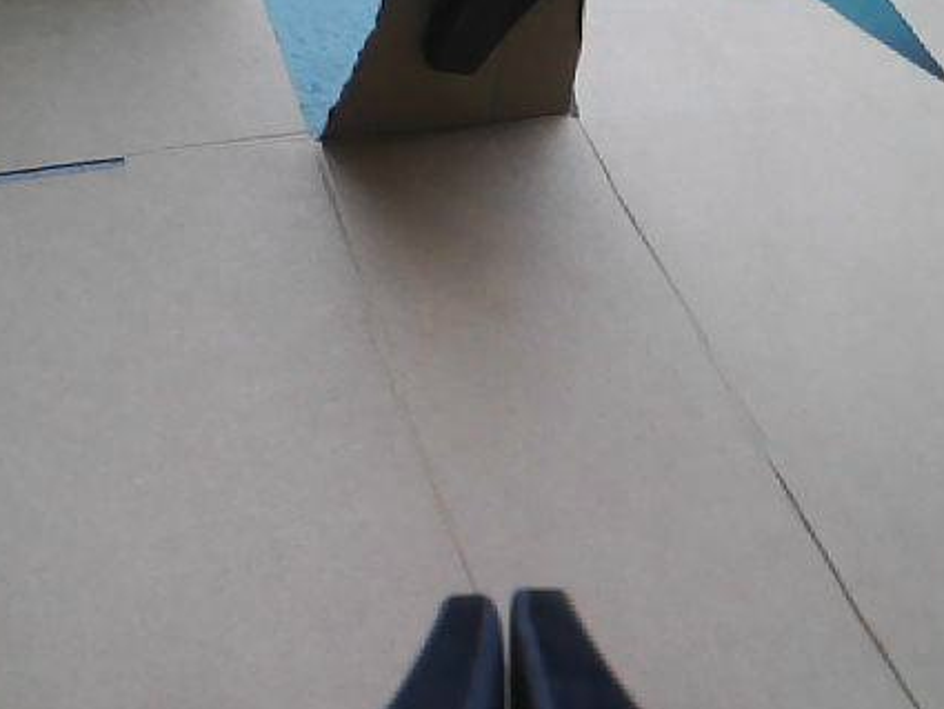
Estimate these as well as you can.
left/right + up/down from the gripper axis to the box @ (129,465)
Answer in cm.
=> Move 11 cm to the left and 7 cm down.
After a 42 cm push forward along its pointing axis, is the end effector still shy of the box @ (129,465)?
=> no
